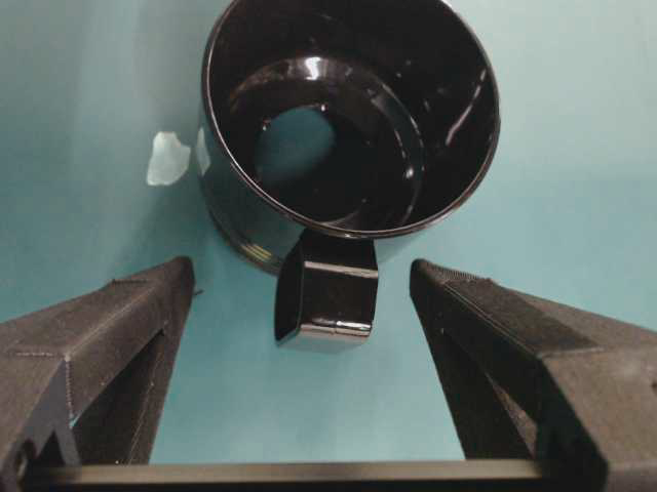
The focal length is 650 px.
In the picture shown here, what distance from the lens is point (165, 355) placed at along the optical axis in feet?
0.466

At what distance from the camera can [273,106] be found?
20.5 centimetres

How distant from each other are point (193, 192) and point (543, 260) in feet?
0.394

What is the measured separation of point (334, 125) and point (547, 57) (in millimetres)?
96

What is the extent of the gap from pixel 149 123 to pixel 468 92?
3.99 inches

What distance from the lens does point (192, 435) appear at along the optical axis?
0.611ft

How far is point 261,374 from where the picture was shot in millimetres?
195

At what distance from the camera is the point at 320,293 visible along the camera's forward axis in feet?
0.454

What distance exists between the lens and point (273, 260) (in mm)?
181

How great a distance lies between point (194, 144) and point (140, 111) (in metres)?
0.020

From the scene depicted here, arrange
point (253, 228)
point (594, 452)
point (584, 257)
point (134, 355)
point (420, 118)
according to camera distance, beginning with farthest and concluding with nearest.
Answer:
point (584, 257)
point (420, 118)
point (253, 228)
point (134, 355)
point (594, 452)

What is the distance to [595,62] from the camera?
0.252 m

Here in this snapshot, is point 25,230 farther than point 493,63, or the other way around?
point 493,63

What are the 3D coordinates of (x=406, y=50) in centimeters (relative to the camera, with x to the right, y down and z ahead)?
(2.5, -5.4, 18.3)

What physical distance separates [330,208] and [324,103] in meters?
0.035

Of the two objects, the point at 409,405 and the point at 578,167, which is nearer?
the point at 409,405

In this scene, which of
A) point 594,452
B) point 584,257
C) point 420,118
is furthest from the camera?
point 584,257

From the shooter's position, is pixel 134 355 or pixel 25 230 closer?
pixel 134 355

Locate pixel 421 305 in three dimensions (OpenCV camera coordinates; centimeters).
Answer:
(2.6, 1.6, 16.0)

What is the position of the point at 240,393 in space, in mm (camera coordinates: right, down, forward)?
(-22, 45, 192)

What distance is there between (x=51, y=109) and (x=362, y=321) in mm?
127

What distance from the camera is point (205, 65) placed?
0.147 m

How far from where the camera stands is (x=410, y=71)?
0.613ft
